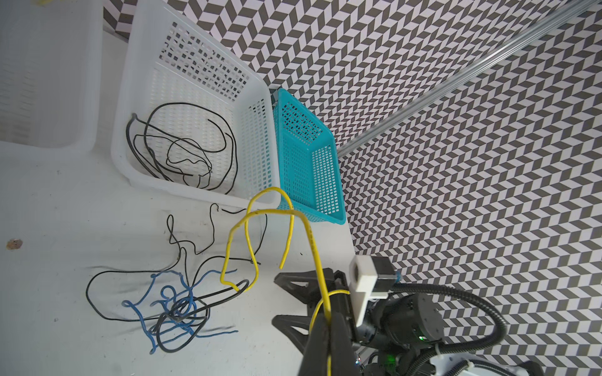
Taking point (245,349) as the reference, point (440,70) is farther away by 29.4 cm.
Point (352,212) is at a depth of 94.5 cm.
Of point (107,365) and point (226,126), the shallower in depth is point (107,365).
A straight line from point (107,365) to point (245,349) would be 20.2 cm long.
